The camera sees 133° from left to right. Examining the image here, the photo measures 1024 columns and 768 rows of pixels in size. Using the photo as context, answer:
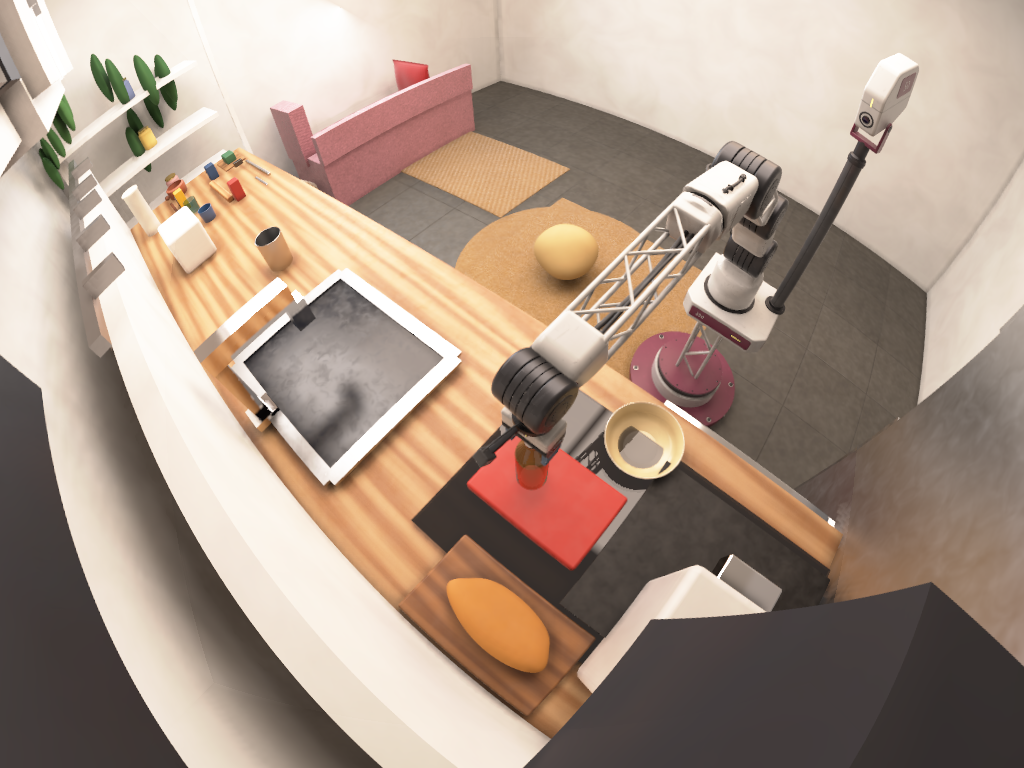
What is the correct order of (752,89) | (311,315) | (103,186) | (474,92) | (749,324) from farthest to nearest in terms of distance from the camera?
(474,92) → (752,89) → (103,186) → (749,324) → (311,315)

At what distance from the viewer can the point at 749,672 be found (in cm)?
2.6

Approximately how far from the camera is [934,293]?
2316mm

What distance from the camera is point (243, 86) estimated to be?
2.20m

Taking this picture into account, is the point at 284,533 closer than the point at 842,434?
Yes

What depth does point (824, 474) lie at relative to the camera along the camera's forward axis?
121.6 centimetres

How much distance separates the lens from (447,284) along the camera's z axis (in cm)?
128.4

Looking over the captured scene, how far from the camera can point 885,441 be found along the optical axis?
2.957 feet

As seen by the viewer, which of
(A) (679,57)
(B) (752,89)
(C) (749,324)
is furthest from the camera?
(A) (679,57)

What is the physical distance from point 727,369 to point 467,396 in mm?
1589

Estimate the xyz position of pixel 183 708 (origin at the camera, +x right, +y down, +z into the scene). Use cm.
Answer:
(-45.2, 44.7, 36.9)

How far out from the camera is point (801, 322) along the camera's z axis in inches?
90.79

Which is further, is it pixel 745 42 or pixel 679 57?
pixel 679 57

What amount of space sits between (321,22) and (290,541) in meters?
3.53

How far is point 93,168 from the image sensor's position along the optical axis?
164.9 centimetres

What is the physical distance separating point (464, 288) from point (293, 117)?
2.27m

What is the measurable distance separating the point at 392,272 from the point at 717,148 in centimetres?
327.1

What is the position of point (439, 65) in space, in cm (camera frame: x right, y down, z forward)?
(-68.4, -300.3, 337.9)

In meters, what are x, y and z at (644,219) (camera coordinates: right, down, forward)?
(0.897, -1.113, 2.759)

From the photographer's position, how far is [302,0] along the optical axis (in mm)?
2042

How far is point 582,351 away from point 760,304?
4.174 ft

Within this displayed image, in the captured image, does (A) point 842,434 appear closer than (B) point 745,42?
Yes

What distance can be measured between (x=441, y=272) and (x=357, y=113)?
208.7cm
